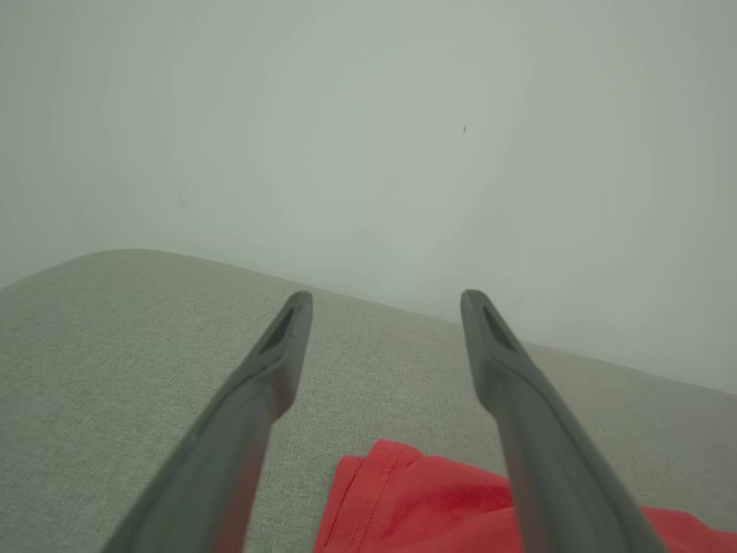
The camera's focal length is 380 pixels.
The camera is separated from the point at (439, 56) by 19.9in.
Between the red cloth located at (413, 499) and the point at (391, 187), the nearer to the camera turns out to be the red cloth located at (413, 499).
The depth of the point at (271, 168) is 22.7in.
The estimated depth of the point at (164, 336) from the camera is 12.5in.
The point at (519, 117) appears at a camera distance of 20.7in.
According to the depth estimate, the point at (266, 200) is 23.4in from the camera.
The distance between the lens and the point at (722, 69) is 18.8in.
